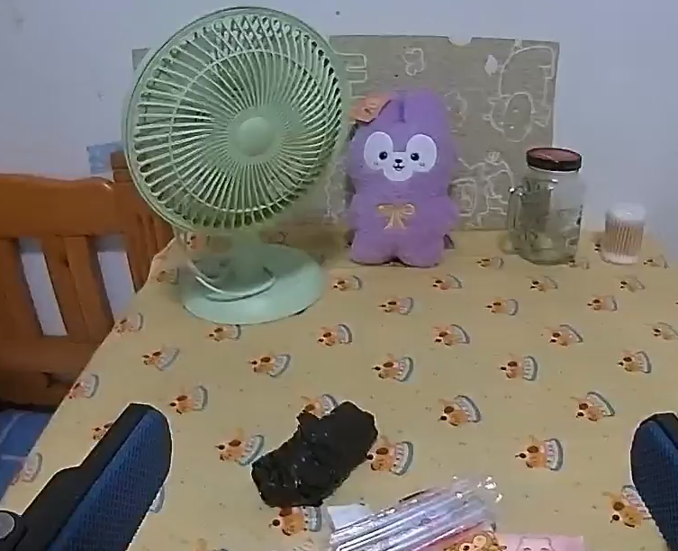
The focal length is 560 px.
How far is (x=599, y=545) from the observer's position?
1.000ft

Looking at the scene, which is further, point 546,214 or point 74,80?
point 74,80

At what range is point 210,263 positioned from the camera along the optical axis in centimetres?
65.1

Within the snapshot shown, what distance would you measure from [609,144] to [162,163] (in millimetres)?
607

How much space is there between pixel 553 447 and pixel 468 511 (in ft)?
0.463

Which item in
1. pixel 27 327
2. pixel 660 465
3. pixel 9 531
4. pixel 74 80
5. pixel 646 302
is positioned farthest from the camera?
pixel 27 327

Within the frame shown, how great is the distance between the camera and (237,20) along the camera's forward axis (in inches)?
16.89

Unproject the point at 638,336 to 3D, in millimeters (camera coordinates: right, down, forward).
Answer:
(309, 66, 514)

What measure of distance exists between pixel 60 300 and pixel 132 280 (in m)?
0.155

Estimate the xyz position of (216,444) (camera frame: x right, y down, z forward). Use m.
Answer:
(-0.099, 0.135, 0.423)

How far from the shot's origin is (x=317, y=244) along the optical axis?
2.484ft

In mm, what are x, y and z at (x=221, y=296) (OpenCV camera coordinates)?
(-129, 24, 601)

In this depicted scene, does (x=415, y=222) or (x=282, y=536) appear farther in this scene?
(x=415, y=222)

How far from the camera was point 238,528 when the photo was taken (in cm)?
34.7

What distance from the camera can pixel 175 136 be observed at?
0.451m

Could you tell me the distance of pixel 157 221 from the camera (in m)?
0.771

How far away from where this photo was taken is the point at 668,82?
665 mm

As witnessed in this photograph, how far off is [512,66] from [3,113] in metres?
0.769

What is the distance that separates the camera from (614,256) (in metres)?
0.676

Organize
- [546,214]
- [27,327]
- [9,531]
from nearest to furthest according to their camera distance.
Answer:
[9,531], [546,214], [27,327]

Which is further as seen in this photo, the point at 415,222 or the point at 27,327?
the point at 27,327

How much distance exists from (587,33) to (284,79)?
1.483ft

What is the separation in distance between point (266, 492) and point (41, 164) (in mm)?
665
